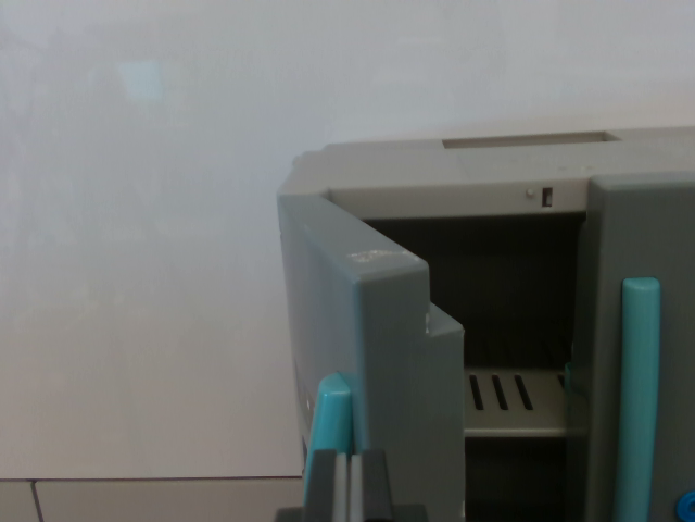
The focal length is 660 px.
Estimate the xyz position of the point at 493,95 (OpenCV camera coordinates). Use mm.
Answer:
(97, -119, 457)

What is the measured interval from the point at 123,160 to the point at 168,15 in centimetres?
11.1

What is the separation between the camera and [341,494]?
0.131 meters

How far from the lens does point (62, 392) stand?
58.8cm

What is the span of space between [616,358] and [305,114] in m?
0.285

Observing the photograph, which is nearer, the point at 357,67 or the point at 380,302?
the point at 380,302

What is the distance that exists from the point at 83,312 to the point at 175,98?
20.2cm

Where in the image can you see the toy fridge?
(489, 174)

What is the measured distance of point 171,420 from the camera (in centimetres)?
59.3

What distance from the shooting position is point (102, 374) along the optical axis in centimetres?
58.0

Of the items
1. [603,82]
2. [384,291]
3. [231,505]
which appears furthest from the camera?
[231,505]

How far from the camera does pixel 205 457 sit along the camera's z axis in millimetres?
605

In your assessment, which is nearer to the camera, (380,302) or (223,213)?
(380,302)

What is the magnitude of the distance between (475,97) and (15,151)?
34.3 cm

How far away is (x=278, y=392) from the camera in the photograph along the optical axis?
1.899ft

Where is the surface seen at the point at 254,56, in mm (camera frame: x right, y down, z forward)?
(-68, -147, 463)

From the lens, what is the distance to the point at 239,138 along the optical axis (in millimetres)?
486

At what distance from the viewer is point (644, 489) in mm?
274
